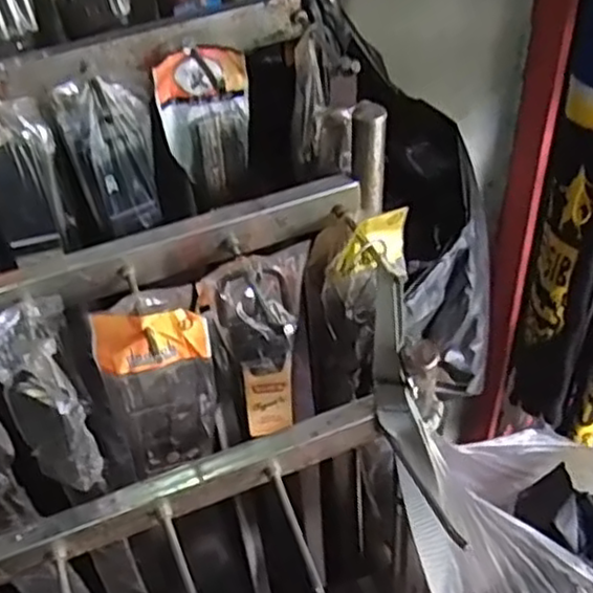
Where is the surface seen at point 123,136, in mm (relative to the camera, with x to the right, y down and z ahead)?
(-120, -110, 500)

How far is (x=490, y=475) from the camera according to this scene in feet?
1.913

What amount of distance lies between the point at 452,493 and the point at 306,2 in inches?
14.12

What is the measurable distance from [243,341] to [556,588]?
296mm

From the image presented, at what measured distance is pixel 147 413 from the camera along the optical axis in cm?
46.7

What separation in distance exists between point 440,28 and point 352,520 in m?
0.482

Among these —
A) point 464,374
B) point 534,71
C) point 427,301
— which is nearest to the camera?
point 427,301

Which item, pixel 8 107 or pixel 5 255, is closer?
pixel 8 107

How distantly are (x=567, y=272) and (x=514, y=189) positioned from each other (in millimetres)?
279

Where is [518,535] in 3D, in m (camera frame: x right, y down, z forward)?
(0.154, 0.167, 0.502)

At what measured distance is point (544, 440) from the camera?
1.880 ft

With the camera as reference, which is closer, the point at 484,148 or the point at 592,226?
the point at 592,226

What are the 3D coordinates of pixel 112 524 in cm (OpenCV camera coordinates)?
(-11.1, 13.8, 42.5)

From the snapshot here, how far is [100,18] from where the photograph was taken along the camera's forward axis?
49.9 cm

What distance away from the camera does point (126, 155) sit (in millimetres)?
506

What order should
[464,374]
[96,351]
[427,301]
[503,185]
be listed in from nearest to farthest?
[96,351], [427,301], [464,374], [503,185]

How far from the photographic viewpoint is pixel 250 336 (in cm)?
48.0

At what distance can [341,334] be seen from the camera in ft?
1.747

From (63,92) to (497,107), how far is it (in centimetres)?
49.4

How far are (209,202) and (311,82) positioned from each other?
119 mm

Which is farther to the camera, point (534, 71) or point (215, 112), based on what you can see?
point (534, 71)

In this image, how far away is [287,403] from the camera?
1.760ft

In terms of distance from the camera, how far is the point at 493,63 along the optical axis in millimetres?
765
